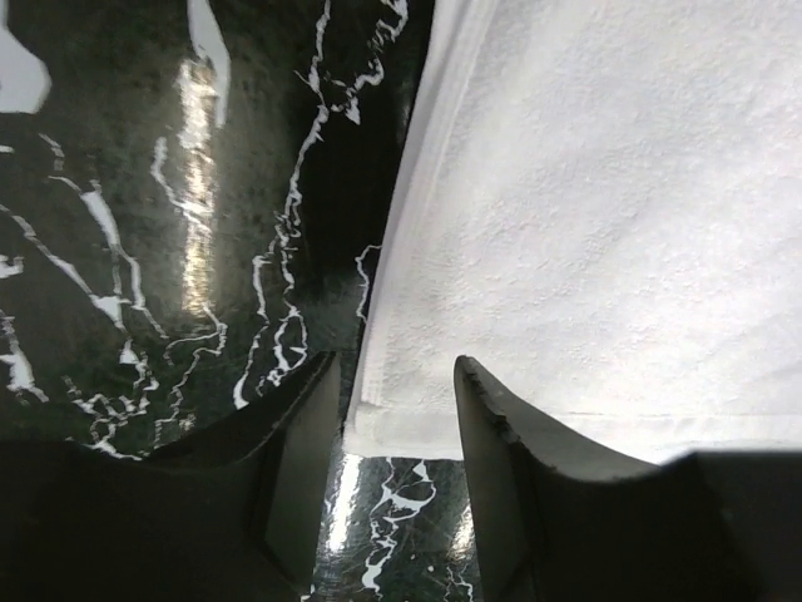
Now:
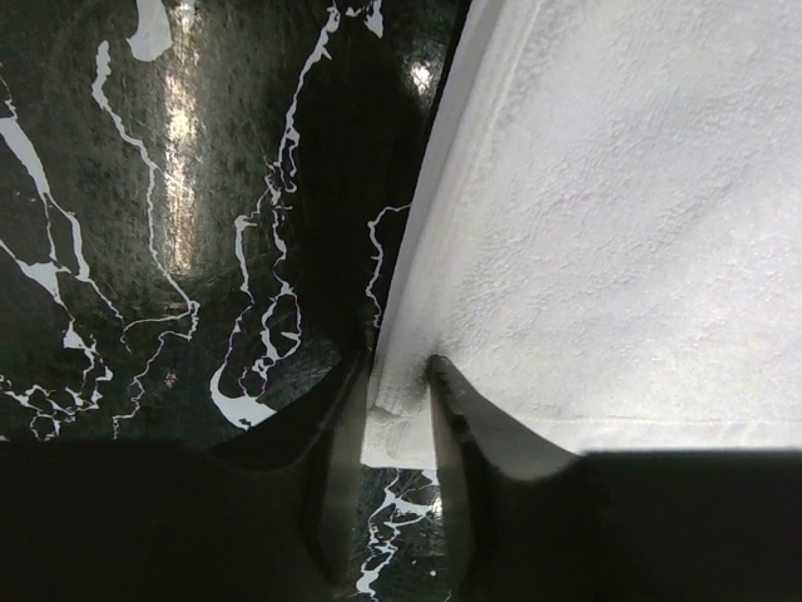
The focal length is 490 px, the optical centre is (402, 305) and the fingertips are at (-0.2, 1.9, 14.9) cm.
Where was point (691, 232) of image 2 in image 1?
[612, 252]
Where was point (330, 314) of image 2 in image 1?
[329, 331]
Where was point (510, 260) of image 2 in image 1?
[468, 279]
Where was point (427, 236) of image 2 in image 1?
[393, 259]
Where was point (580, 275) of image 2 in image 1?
[526, 289]
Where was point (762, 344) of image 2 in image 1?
[693, 345]
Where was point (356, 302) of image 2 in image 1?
[349, 321]
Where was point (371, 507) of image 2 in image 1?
[371, 502]
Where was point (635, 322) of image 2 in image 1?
[578, 328]
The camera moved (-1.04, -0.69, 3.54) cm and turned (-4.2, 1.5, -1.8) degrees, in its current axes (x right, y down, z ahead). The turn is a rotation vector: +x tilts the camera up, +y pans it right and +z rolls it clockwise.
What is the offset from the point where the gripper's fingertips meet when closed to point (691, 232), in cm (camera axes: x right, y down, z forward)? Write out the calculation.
In image 1: (612, 252)
Lens distortion: small
Without the rotation = (612, 252) rotated by (4.2, -1.5, 1.8) degrees = (601, 223)
Parallax in x = 601 - 691 = -90 px
Pixels from centre = 601 - 402 = 199 px
Depth = (focal length · move right - pixels from centre · move ahead) / parallax = (490 · (-1.04) - 199 · 3.54) / (-90) = (-509.6 - 704.46) / (-90) = -1214.06 / (-90) = 13.5 cm
Right of the camera = (x - centre x) · depth / focal length = (691 - 402) · 13.5 / 490 = 8.0 cm
Down from the camera = (y - centre y) · depth / focal length = (232 - 305) · 13.5 / 490 = -2.0 cm
From the fingertips = (right, down, depth) - fingertips = (8.0, -2.0, 13.5) - (-0.2, 1.9, 14.9) = (8.2, -3.9, -1.4) cm
Between the fingers? no
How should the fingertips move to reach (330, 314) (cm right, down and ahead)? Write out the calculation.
In image 1: (329, 331)
Lens distortion: small
Without the rotation = (329, 331) rotated by (4.2, -1.5, 1.8) degrees = (316, 293)
Parallax in y = 293 - 314 = -21 px
Pixels from centre = 293 - 305 = -12 px
Depth = (focal length · move down - pixels from centre · move ahead) / parallax = (490 · (-0.69) - (-12) · 3.54) / (-21) = (-338.1 - (-42.48)) / (-21) = -295.62 / (-21) = 14.1 cm
Right of the camera = (x - centre x) · depth / focal length = (330 - 402) · 14.1 / 490 = -2.1 cm
Down from the camera = (y - centre y) · depth / focal length = (314 - 305) · 14.1 / 490 = 0.3 cm
From the fingertips = (right, down, depth) - fingertips = (-2.1, 0.3, 14.1) - (-0.2, 1.9, 14.9) = (-1.9, -1.6, -0.8) cm
Between the fingers? maybe
